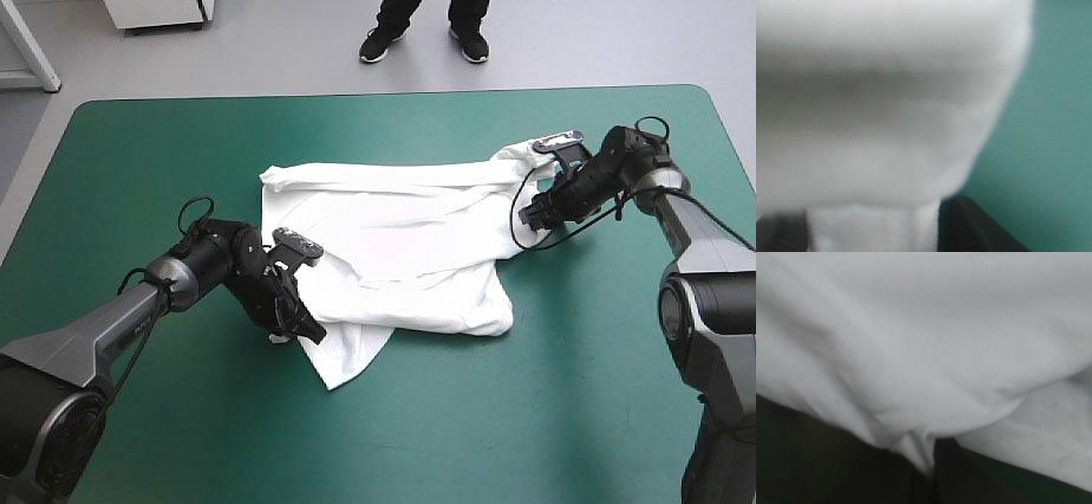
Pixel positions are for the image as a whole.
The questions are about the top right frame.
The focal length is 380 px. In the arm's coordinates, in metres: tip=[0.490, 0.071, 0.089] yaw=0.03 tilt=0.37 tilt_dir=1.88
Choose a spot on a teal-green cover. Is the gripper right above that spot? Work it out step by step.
Teal-green cover: at (1069, 108)
Spot straight below the gripper: (877, 222)
Offset right in the image ≈ 0.059 m
Offset up in the image ≈ 0.037 m
Image right, in the arm's axes = (cos(yaw), sin(yaw)) = (cos(0.03), sin(0.03)) = (1.000, 0.030)
Image up, in the arm's axes = (-sin(yaw), cos(yaw)) = (-0.030, 1.000)
Move = offset right × image right + offset up × image up = 0.059 × (1.000, 0.030) + 0.037 × (-0.030, 1.000) = (0.058, 0.039) m
Goal = tip + move = (0.490, 0.071) + (0.058, 0.039) = (0.548, 0.110) m
Length of the move = √(0.058² + 0.039²) = 0.070 m
Lined up (within 0.02 m)? 0.070 ≥ 0.02, so no
